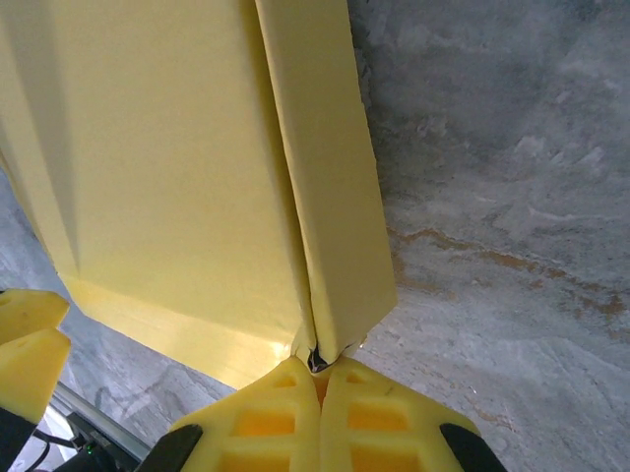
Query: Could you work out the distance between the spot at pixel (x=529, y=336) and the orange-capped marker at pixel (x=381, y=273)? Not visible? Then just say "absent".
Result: absent
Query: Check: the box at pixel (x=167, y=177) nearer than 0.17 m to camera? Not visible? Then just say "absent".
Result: Yes.
